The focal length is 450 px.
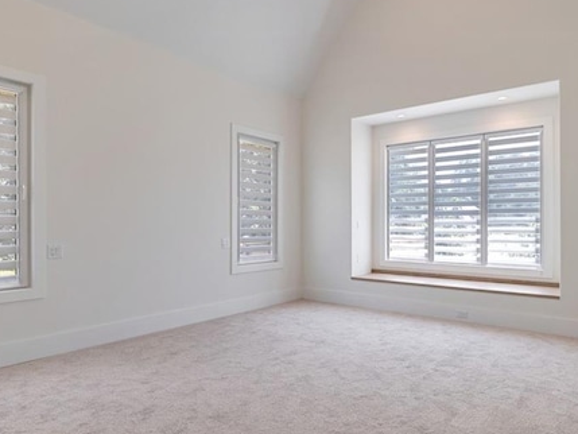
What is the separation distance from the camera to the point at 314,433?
234cm

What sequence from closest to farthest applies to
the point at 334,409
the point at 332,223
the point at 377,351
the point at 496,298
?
the point at 334,409, the point at 377,351, the point at 496,298, the point at 332,223

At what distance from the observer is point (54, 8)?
3.75m

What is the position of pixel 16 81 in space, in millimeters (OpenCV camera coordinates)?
(-2175, -1080, 3549)

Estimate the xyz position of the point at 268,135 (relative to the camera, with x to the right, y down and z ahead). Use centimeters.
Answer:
(-27, -107, 595)

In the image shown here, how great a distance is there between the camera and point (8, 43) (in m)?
3.49

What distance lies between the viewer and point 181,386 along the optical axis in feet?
9.83

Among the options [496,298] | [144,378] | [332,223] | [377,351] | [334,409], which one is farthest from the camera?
[332,223]

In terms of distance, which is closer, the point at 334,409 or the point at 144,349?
the point at 334,409

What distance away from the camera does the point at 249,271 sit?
566 cm

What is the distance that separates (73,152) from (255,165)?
8.04 ft

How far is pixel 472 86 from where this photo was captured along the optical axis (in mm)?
4958

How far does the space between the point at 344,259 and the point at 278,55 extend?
273cm

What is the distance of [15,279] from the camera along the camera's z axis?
11.8 ft

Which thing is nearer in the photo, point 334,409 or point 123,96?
point 334,409

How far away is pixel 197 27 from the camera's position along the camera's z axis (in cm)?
463

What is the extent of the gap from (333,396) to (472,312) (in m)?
2.74

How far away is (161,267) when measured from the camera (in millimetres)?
4609

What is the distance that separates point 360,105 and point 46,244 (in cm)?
399

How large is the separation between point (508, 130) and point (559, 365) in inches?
113

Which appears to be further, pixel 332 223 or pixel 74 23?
pixel 332 223

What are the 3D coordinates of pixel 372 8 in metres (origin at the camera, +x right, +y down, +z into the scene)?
(1.01, -2.54, 5.62)

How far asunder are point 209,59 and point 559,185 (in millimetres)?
3891
